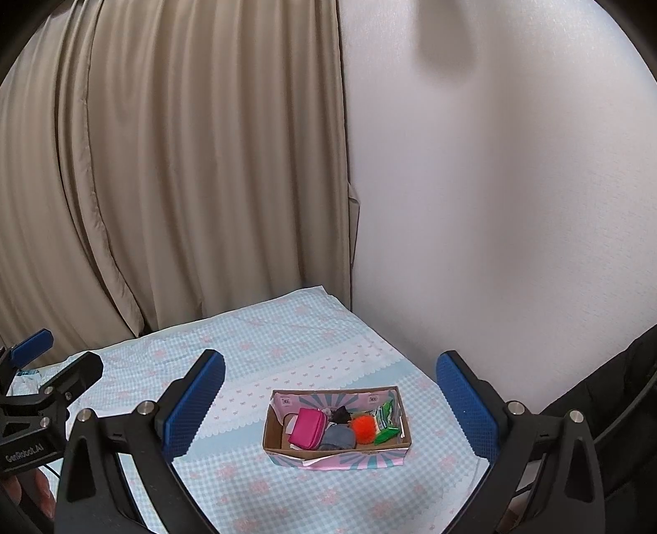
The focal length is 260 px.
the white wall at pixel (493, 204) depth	48.6 cm
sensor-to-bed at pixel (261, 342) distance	81.3 cm
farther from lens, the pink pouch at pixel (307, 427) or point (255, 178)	Point (255, 178)
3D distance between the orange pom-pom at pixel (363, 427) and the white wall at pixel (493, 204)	57.8 cm
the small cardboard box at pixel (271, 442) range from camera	44.6 cm
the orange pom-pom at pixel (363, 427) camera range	46.5 cm
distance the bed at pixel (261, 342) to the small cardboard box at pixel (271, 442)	40.1 cm
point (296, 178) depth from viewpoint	99.1 cm
